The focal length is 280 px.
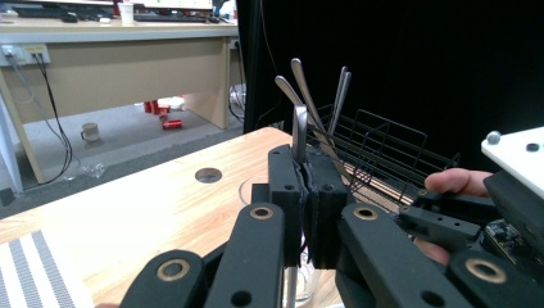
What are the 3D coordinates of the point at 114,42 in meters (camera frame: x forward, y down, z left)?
(1.386, -0.555, 0.785)

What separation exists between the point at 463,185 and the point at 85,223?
17.62 inches

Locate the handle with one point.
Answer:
(298,135)

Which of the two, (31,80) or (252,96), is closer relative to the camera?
(31,80)

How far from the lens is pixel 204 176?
50.9 cm

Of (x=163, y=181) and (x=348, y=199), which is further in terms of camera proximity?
(x=163, y=181)

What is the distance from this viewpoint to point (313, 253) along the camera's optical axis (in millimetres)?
84

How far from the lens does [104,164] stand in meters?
1.611

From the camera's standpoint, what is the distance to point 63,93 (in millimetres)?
1323

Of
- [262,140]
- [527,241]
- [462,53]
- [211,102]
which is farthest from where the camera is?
[211,102]

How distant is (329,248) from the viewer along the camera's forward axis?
0.272 ft

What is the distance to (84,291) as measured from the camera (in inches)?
12.01

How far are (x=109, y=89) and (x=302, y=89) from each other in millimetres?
1415

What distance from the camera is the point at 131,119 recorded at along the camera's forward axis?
7.042ft

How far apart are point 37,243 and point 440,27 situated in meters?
1.203

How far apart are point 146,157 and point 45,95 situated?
0.598 metres

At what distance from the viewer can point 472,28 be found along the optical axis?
88.7 centimetres

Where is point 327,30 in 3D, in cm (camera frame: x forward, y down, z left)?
(130.2, -58.0, -26.4)
